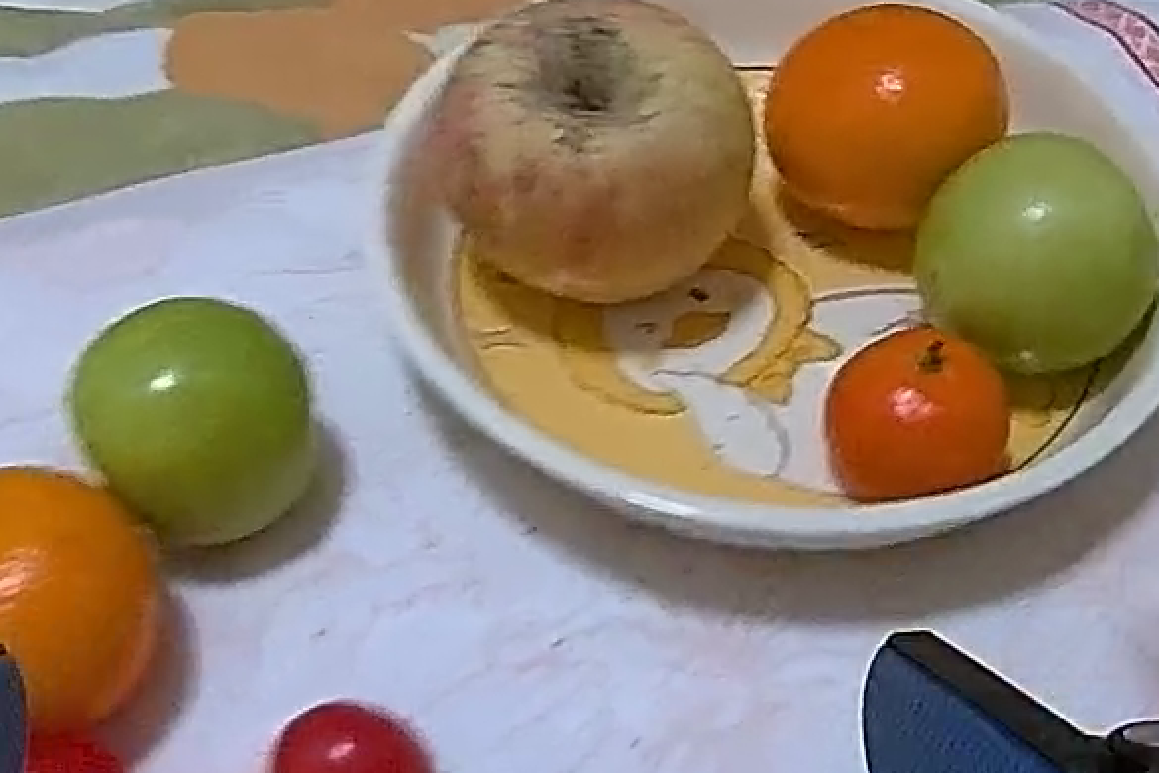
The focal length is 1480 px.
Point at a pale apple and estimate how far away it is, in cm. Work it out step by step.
Position in the image: (583, 151)
Endpoints: (450, 74), (739, 219)
Size in the image = √((739 − 450)² + (219 − 74)²) = 323 px
True size ≈ 7.1 cm
Distance = focal length × true size / size in the image = 1480 × 7.1 / 323 = 32.5 cm
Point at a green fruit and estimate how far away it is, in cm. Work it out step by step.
Position in the image: (187, 391)
Endpoints: (127, 315), (276, 520)
Size in the image = √((276 − 127)² + (520 − 315)²) = 253 px
True size ≈ 5.2 cm
Distance = focal length × true size / size in the image = 1480 × 5.2 / 253 = 30.4 cm
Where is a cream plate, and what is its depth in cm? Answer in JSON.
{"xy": [682, 411], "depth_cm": 32.9}
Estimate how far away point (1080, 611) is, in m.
0.288
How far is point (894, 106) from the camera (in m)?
0.334
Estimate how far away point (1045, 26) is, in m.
0.431
